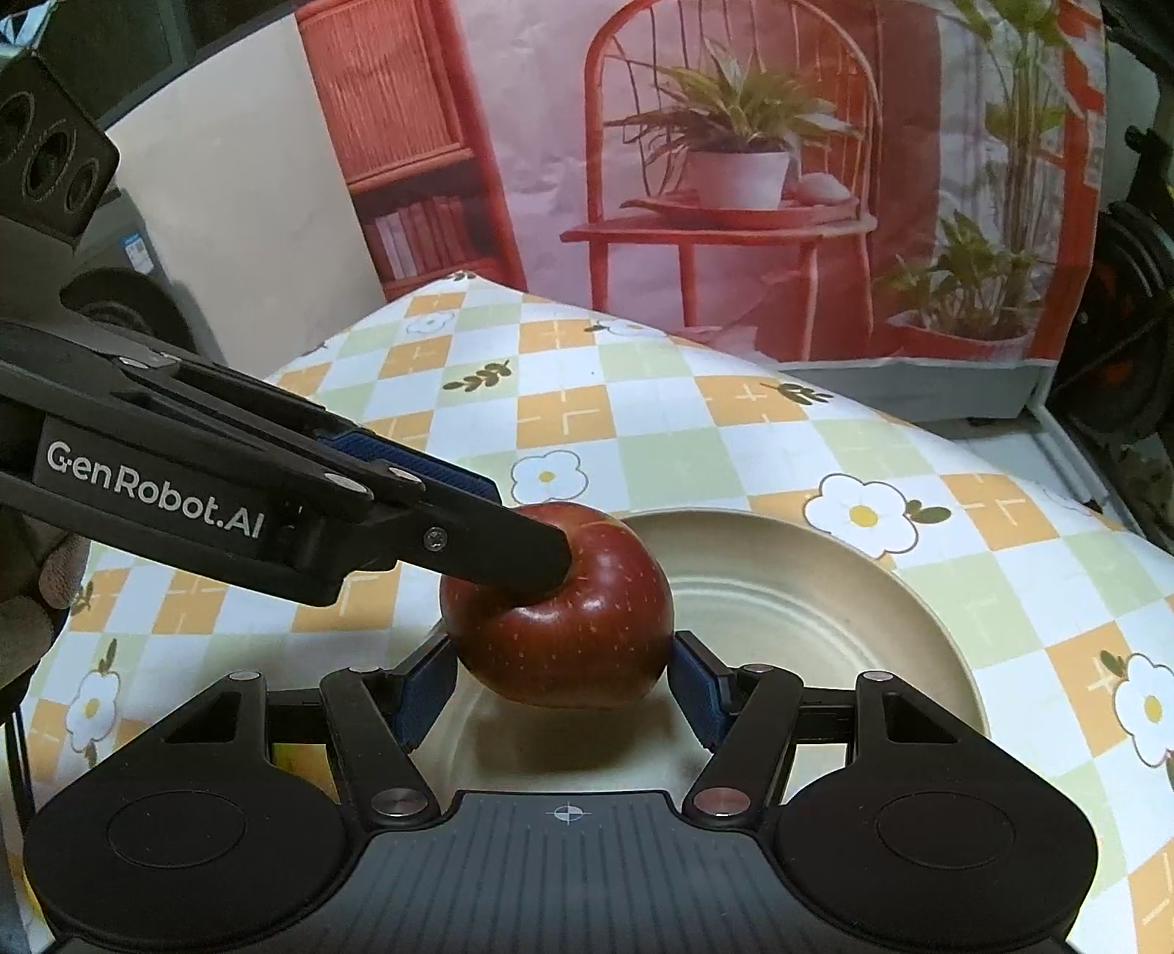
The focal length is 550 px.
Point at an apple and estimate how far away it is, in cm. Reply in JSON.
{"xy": [593, 643], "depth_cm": 12.1}
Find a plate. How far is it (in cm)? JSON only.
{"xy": [772, 591], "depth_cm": 19.7}
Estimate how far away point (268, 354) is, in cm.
115.3
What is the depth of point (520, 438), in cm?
31.1
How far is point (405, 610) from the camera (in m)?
0.237
